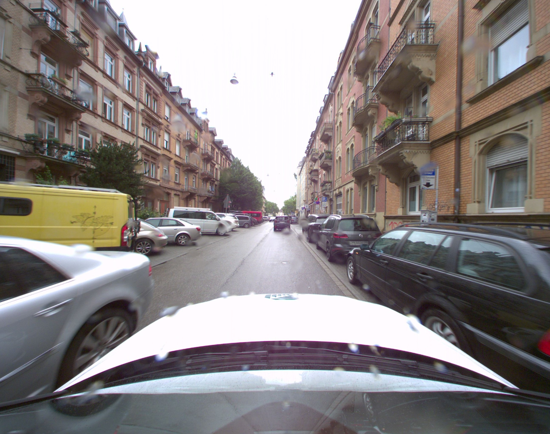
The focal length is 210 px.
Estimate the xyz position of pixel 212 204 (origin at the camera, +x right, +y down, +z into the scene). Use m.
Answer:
(-13.83, -2.27, 42.85)

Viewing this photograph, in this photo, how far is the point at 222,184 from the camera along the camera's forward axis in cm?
4249

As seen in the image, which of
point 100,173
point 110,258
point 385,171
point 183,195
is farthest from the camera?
point 183,195

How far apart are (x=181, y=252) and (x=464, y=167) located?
10623 mm

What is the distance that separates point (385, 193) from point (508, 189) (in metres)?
5.37

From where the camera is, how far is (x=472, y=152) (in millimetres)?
6102

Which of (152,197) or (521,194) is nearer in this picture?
(521,194)

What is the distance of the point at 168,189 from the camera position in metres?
25.9

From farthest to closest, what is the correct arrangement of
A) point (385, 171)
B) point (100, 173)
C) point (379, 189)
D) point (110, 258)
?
point (100, 173) > point (379, 189) > point (385, 171) > point (110, 258)

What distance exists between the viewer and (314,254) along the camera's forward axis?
821cm

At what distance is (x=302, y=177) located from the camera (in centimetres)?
5990

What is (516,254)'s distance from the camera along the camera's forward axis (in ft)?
6.49

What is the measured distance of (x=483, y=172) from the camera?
19.5 ft

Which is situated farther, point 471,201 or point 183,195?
point 183,195

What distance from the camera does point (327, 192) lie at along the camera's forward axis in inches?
948

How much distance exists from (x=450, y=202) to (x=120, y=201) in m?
9.70

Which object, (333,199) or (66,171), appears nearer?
(66,171)

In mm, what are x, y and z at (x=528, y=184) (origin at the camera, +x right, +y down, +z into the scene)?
(5711, -710, 4709)

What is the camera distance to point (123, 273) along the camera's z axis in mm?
2195

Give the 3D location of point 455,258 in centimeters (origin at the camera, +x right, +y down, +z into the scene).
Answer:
(175, 42, 203)

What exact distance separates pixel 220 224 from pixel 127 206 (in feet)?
36.0

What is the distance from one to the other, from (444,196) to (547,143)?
275cm

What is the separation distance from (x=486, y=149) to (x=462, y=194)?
136 cm
